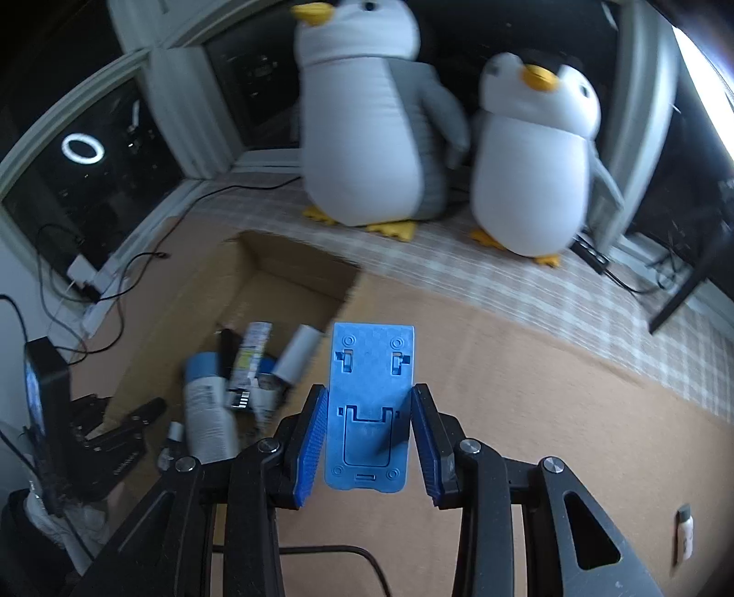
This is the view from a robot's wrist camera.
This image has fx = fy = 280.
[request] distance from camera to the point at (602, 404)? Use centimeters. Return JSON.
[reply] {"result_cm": 17.5}
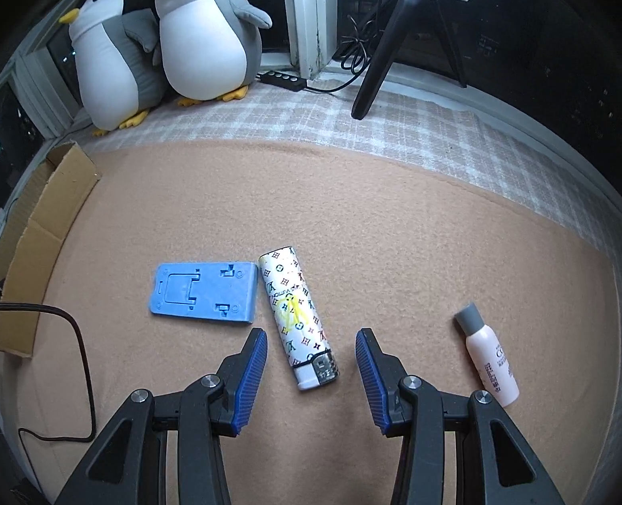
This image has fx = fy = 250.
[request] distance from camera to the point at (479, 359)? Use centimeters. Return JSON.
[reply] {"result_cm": 11.0}
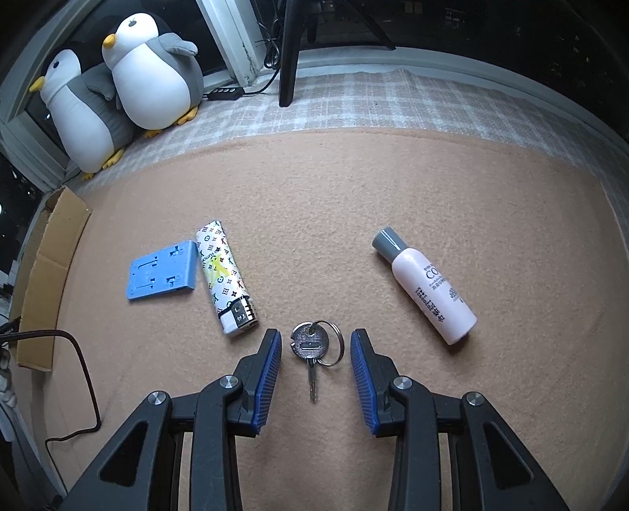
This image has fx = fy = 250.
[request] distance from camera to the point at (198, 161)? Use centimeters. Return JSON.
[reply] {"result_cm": 22.1}
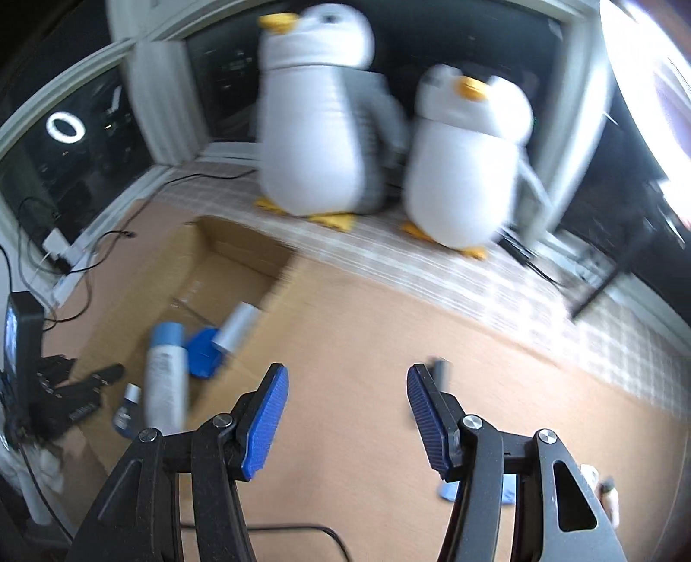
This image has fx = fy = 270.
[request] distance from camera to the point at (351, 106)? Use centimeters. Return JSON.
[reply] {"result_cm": 21.9}
